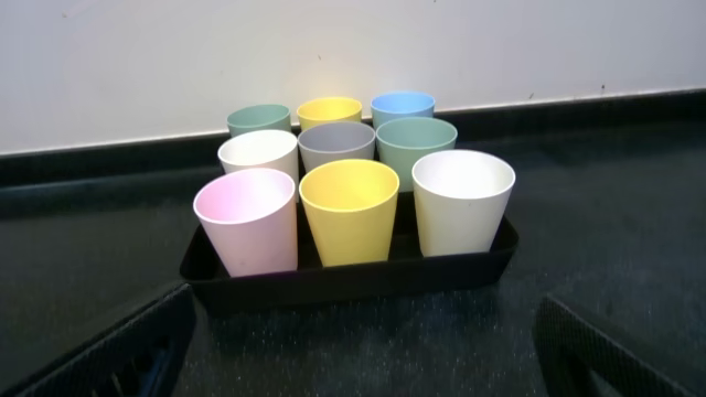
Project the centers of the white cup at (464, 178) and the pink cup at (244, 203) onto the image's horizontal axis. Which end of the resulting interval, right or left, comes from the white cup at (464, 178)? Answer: right
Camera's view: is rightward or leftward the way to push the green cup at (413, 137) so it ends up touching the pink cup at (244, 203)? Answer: leftward
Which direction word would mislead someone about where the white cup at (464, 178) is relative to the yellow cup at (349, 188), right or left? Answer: left
